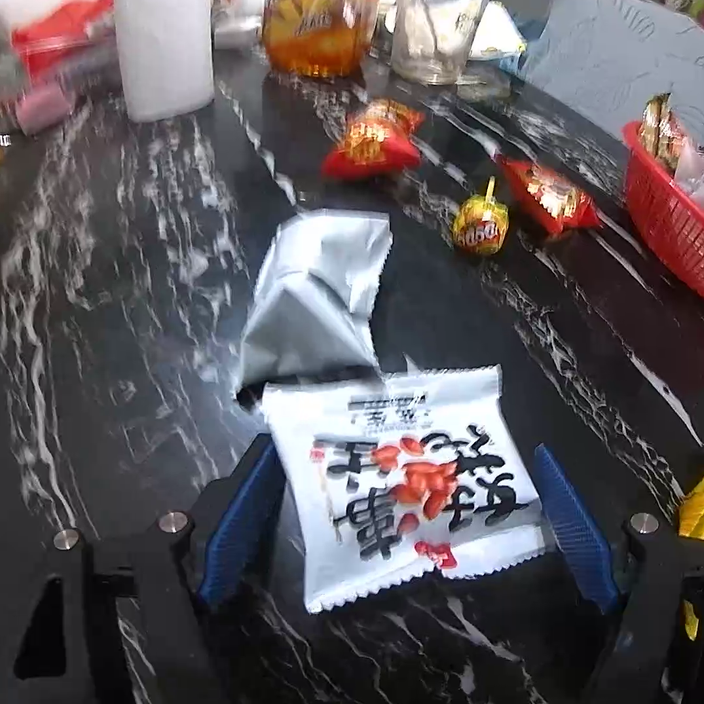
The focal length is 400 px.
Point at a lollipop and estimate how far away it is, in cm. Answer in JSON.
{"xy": [477, 226], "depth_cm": 17.3}
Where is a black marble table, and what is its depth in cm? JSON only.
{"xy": [100, 351], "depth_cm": 12.7}
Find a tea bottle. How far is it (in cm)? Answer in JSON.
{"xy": [319, 4], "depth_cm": 24.3}
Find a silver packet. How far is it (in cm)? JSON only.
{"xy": [316, 292], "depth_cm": 11.8}
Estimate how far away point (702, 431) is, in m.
0.156
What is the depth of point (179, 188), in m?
0.187
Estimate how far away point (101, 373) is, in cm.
12.2
